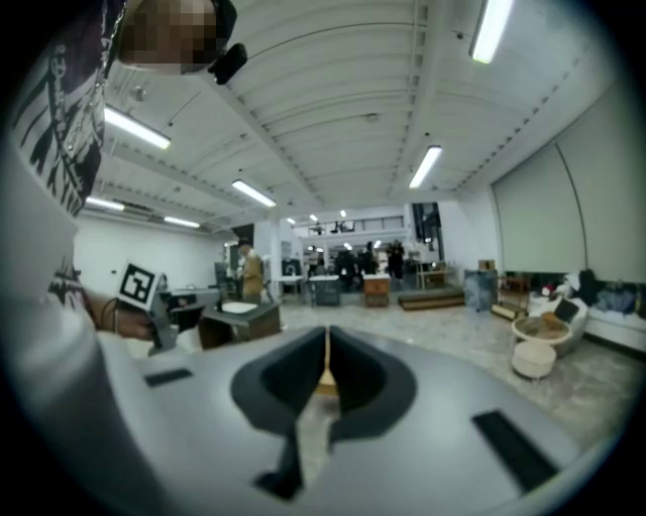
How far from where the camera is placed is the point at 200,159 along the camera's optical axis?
1.792m

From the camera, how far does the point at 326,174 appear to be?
2.808 meters

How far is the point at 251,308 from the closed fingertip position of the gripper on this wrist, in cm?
151.1

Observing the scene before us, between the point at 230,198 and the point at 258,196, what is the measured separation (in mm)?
1116

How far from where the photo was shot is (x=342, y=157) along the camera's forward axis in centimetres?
229.5

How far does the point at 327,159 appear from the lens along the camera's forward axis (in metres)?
2.328

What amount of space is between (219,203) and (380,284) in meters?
4.670

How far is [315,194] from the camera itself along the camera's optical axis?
336.0 cm

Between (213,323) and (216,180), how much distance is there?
2683 millimetres

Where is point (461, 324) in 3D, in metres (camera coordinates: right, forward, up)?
(2.252, 1.906, -1.168)

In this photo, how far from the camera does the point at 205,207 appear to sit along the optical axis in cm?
358.5

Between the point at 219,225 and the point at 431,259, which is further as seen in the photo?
the point at 219,225

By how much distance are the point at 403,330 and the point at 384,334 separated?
34.8cm

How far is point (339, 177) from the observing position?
295.6 cm

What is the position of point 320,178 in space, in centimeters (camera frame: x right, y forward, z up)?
(-13.5, 295.8, 157.3)

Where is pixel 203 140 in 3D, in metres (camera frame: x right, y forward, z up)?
(-1.700, 1.440, 1.570)

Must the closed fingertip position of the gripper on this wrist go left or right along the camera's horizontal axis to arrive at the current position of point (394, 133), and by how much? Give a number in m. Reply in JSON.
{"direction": "right", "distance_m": 0.950}

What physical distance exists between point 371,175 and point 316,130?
1616 mm

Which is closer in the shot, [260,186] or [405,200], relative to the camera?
[260,186]

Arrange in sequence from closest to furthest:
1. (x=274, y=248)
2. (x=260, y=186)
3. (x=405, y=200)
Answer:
(x=260, y=186) → (x=405, y=200) → (x=274, y=248)

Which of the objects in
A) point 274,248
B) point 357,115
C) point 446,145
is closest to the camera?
point 357,115

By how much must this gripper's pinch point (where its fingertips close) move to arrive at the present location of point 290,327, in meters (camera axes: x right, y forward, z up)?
(-0.682, 2.533, -1.311)

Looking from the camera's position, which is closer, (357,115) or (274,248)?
(357,115)

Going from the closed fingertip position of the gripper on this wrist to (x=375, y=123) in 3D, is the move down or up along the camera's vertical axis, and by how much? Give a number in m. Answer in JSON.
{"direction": "up", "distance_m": 1.739}

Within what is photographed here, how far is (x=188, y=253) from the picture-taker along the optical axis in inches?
178.47

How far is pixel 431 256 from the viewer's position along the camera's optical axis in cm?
362.5

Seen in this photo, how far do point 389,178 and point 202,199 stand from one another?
4.519 metres
